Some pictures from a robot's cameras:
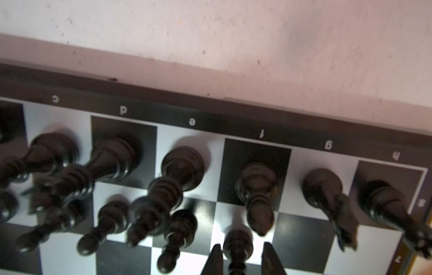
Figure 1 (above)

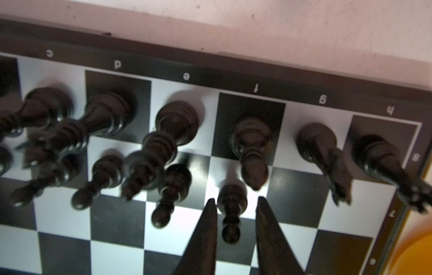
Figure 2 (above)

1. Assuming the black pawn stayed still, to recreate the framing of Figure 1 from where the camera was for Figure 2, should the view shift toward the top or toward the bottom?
toward the top
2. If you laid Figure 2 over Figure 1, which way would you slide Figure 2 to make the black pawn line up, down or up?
down
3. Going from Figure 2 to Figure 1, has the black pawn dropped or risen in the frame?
dropped
